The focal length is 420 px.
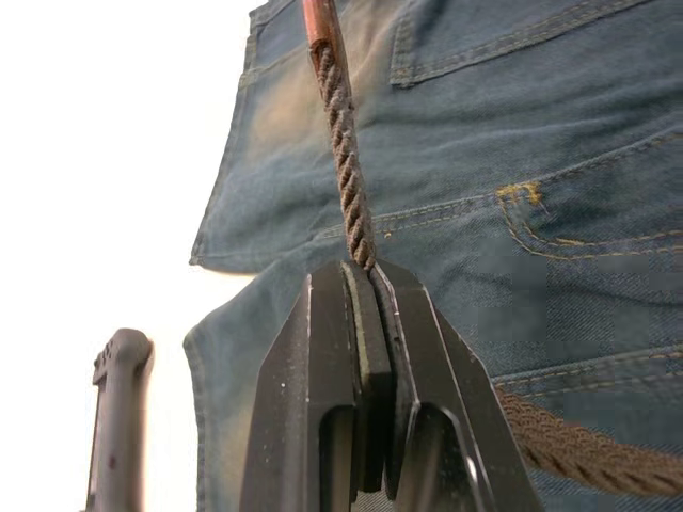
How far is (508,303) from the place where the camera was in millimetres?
195

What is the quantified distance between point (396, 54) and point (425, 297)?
0.831ft

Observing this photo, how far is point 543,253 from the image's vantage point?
0.624 ft

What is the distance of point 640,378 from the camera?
158 millimetres

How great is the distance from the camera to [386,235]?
0.244m

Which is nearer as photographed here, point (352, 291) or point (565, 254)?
point (352, 291)

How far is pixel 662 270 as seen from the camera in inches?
6.51

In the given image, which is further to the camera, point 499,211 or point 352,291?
point 499,211

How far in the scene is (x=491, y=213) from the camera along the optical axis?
0.680 feet

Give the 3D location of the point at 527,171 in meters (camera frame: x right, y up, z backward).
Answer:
(0.092, 0.041, -0.208)

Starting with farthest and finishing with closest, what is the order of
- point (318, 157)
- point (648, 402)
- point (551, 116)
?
point (318, 157) → point (551, 116) → point (648, 402)

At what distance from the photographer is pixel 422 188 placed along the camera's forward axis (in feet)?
0.790

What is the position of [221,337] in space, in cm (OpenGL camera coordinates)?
(-8.4, -5.8, -29.4)

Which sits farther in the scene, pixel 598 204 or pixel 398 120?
pixel 398 120

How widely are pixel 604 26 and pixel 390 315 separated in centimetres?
23.6

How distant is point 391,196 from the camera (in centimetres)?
25.1

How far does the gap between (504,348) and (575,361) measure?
0.029 metres

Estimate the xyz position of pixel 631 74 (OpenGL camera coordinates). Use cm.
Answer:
(14.1, 8.8, -20.2)

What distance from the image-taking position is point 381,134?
0.275m

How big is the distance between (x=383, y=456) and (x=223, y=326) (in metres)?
0.247

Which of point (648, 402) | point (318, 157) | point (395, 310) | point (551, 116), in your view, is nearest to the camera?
point (395, 310)

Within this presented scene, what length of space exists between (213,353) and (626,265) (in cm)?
25.2

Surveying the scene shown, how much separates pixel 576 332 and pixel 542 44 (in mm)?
161
